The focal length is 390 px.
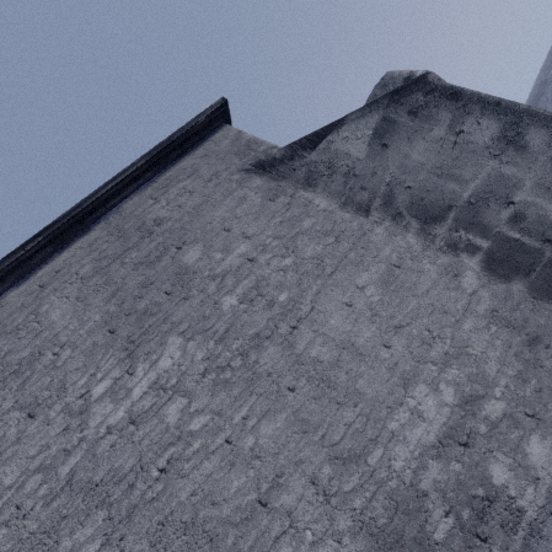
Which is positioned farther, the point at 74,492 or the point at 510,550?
the point at 74,492

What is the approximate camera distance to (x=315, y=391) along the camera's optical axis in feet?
10.5

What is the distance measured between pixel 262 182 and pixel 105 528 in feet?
12.5

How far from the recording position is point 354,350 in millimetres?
3393

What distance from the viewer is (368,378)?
324cm

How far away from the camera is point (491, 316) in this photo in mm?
3476

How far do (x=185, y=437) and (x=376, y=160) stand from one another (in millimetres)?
3299

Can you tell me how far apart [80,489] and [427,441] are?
2.69 m

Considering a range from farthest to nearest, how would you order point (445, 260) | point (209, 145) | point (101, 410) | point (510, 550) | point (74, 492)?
1. point (209, 145)
2. point (445, 260)
3. point (101, 410)
4. point (74, 492)
5. point (510, 550)

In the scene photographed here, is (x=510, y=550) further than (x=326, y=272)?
No

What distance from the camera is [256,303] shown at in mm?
3789

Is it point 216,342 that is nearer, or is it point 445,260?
point 216,342

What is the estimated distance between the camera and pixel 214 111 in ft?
18.0

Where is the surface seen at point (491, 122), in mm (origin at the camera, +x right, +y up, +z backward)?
(1937, 1371, -3749)

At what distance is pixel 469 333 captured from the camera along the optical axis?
3.40m

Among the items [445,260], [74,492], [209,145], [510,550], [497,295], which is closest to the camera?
[510,550]

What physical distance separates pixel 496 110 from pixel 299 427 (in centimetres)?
329

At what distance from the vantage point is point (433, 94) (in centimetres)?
399

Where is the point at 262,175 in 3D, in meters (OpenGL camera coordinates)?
(-0.17, 1.21, -4.91)

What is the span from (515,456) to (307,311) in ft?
6.35

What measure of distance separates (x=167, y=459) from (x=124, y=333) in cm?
131

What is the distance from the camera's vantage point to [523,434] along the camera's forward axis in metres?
2.87

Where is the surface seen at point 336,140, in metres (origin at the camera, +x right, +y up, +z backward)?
(0.65, 1.46, -4.46)
